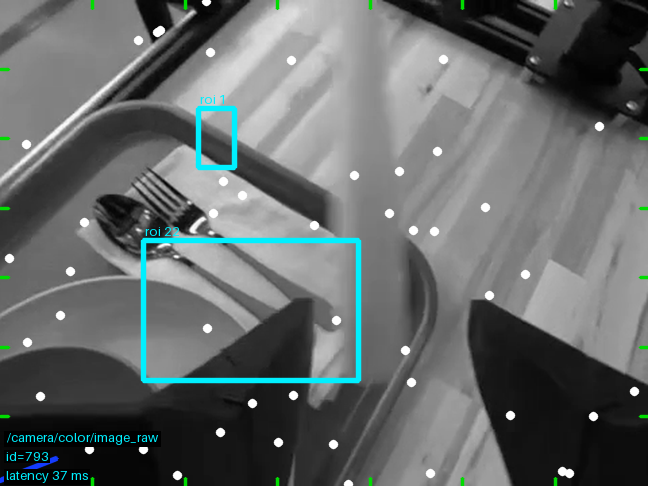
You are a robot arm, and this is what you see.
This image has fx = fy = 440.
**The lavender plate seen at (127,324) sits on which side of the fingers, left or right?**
Left

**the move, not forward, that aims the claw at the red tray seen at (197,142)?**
15.9 cm left; 0.9 cm up

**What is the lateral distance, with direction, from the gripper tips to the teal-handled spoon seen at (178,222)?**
16.2 cm left

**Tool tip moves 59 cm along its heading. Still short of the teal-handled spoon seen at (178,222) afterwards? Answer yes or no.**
No

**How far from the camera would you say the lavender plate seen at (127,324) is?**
32.7 cm

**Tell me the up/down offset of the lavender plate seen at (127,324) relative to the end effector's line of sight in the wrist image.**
11.1 cm down

